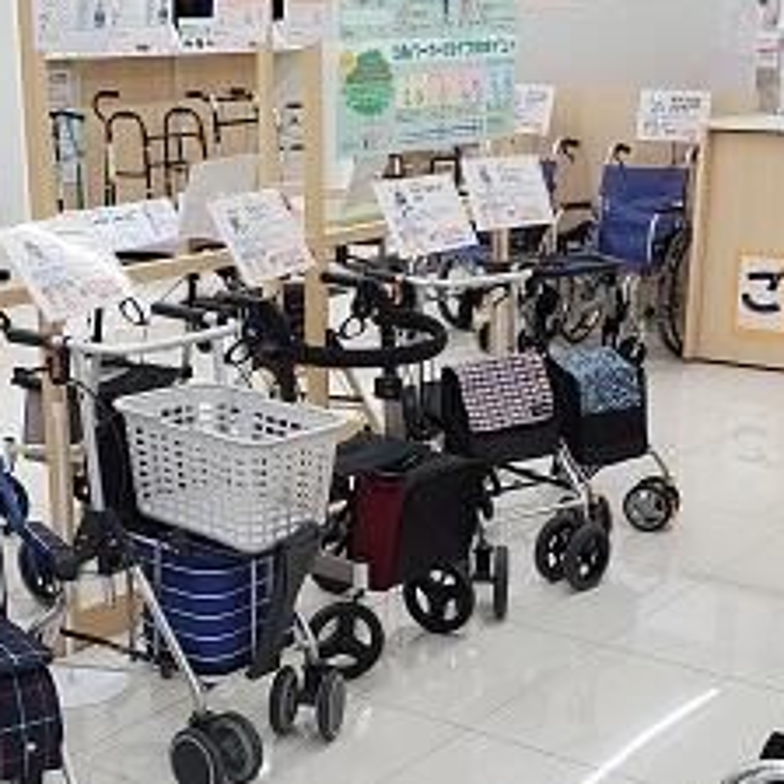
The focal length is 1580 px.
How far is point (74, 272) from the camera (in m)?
3.424
